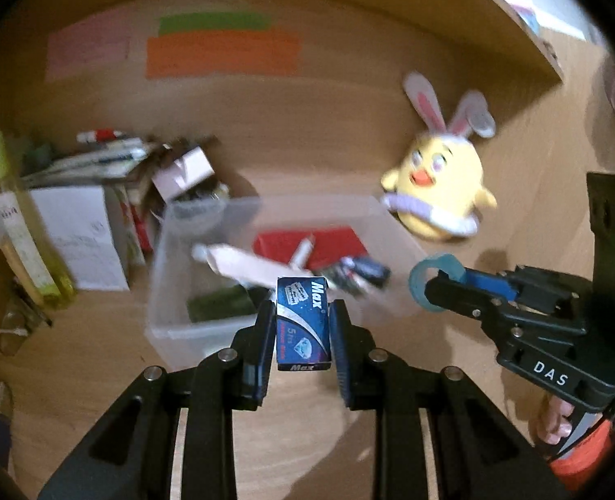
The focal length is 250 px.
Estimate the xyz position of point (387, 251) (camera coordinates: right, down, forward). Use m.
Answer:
(0.100, 0.001, 0.306)

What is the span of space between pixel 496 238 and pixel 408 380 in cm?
41.5

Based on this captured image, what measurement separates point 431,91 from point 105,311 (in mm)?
554

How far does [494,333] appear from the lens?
9.6 cm

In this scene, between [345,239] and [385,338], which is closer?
[385,338]

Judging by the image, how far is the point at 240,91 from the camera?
28.3cm

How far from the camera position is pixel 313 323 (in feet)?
0.405

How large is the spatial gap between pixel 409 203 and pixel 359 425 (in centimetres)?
29.6

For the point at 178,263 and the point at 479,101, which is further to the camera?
the point at 479,101

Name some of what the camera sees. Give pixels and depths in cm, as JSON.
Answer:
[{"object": "desk", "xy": [99, 348], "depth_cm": 17.6}, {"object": "blue Max box", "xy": [303, 324], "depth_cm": 12.2}]

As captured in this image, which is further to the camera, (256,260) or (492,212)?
(492,212)

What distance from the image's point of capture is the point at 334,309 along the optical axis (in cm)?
11.4

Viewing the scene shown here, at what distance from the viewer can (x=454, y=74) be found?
0.329m

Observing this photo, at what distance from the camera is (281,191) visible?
407 millimetres

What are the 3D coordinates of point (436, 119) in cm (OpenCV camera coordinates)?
(22.0, -21.8, 34.3)

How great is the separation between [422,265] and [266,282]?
0.143 metres

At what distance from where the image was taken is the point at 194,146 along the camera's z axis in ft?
0.860

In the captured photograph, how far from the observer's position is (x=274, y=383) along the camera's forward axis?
0.648 ft
